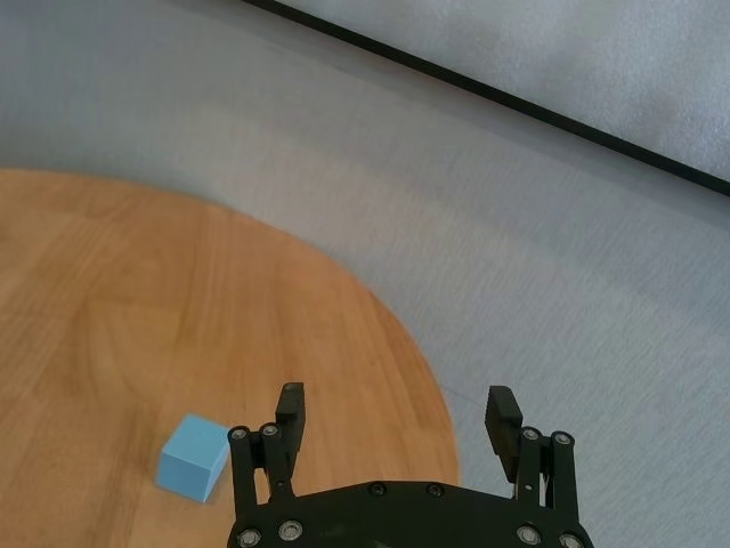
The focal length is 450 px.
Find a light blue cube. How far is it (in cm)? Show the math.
Pixel: (194, 456)
Endpoints: (164, 445), (221, 468)
Apparent size = sqrt((221 - 164)**2 + (468 - 445)**2) = 61 px
Real size ~ 3.3 cm
Distance = focal length * real size / apparent size = 450 * 3.3 / 61 = 24.3 cm
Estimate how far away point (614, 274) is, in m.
0.497
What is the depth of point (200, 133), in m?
0.567
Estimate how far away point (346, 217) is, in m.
0.557
